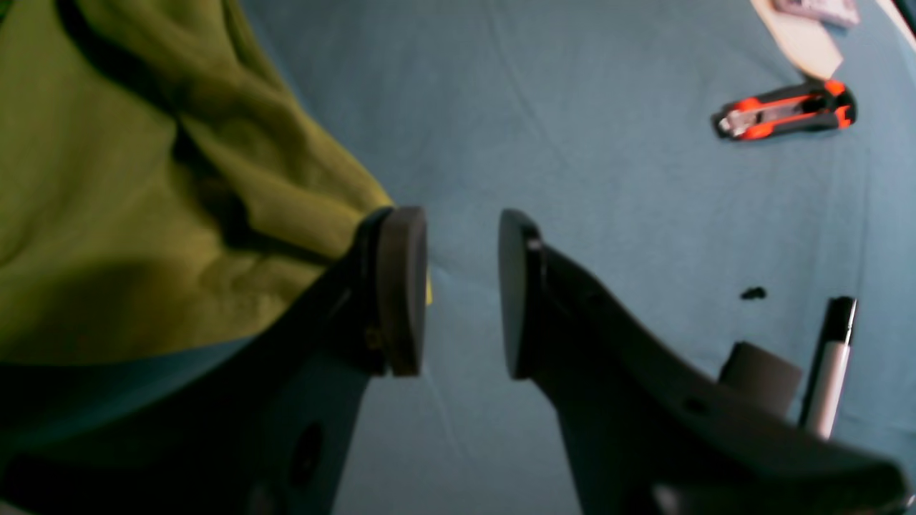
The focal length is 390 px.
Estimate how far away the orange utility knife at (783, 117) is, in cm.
31.9
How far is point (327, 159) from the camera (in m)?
0.17
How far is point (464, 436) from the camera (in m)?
0.21
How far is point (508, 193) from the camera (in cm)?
23.4
